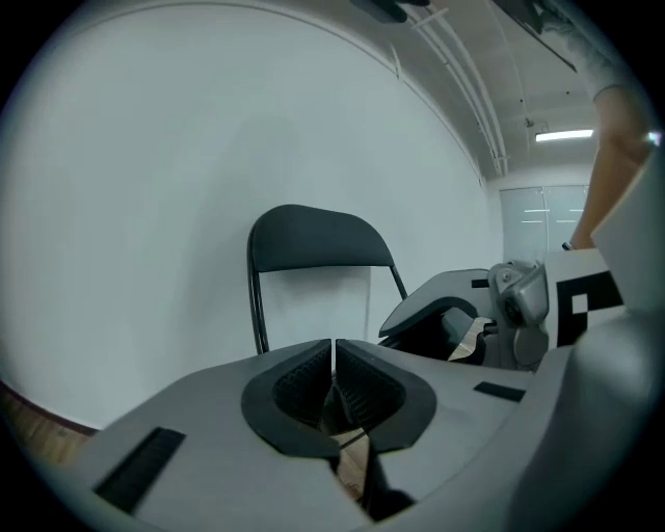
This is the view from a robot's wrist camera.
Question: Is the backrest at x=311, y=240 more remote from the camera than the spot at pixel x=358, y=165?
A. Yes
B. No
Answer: B. No

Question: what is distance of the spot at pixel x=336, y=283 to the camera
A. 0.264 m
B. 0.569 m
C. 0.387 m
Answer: B. 0.569 m

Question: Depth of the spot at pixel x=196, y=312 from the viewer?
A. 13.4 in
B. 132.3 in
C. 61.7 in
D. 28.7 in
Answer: A. 13.4 in

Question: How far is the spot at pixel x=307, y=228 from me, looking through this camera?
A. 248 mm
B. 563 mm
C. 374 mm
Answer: C. 374 mm

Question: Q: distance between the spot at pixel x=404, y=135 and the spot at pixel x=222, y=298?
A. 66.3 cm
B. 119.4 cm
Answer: B. 119.4 cm

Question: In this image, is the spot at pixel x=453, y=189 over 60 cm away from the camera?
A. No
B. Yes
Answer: B. Yes

